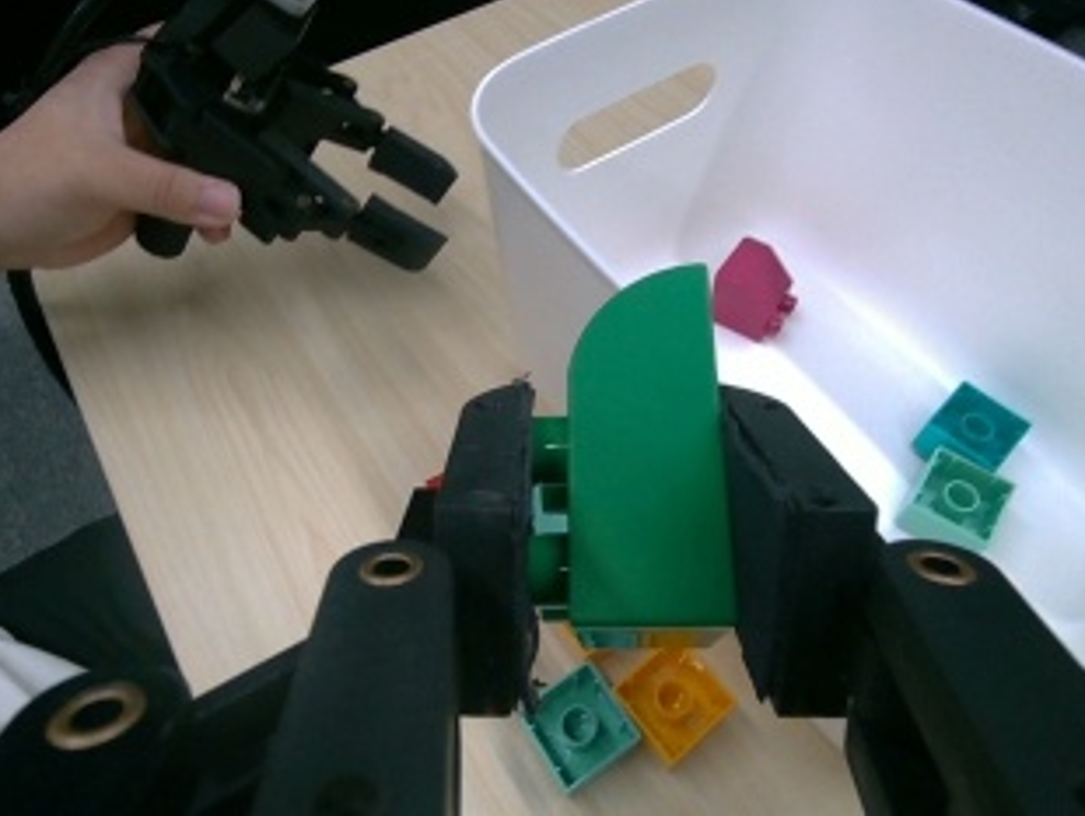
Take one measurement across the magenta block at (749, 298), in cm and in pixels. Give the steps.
Real size ~ 4.1 cm
Opposite edges: (734, 329), (773, 251)
Apparent size = sqrt((773 - 734)**2 + (329 - 251)**2) = 87 px
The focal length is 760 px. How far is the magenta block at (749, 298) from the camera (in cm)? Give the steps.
Distance from the camera = focal length * real size / apparent size = 760 * 4.1 / 87 = 35.8 cm
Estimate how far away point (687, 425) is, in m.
0.096
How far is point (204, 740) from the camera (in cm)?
6.2
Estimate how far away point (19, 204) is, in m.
0.301
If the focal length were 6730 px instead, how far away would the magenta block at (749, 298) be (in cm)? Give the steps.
Distance from the camera = focal length * real size / apparent size = 6730 * 4.1 / 87 = 317.2 cm
